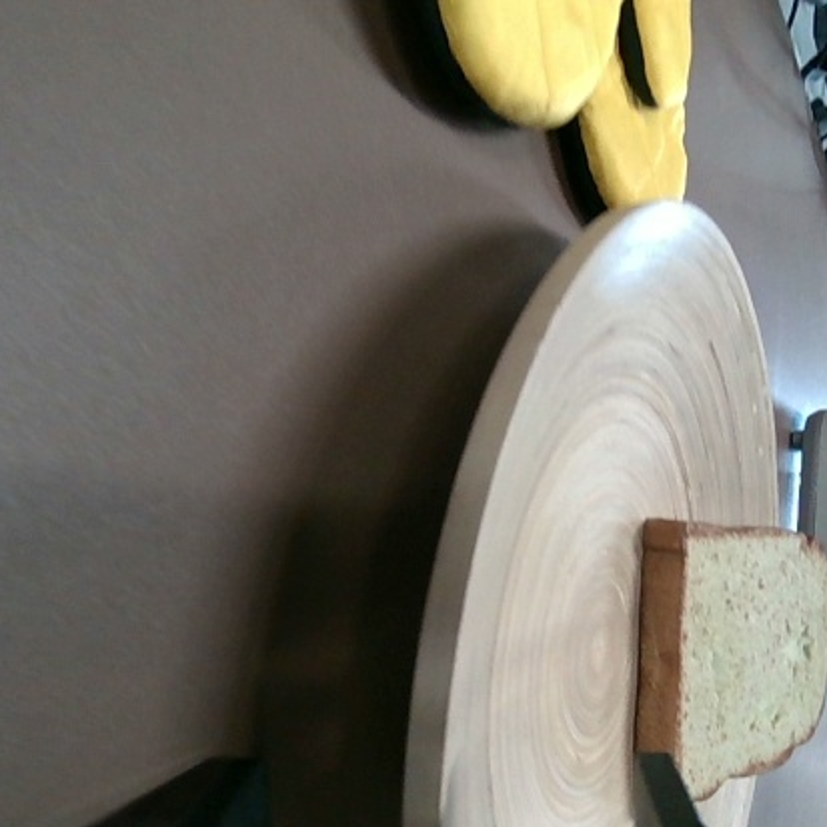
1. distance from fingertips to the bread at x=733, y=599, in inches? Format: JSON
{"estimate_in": 8}
